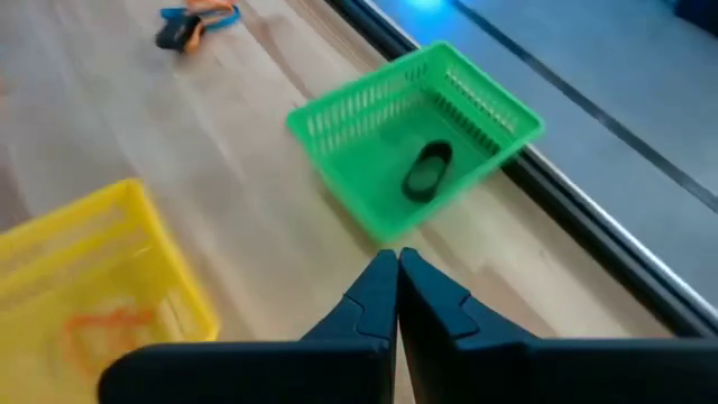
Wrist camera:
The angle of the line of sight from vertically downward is 30 deg.
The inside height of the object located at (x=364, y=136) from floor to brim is 5.4 centimeters.
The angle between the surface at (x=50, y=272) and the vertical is 11 deg.
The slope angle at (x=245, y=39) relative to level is 0 deg.
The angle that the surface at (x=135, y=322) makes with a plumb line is 89 deg.
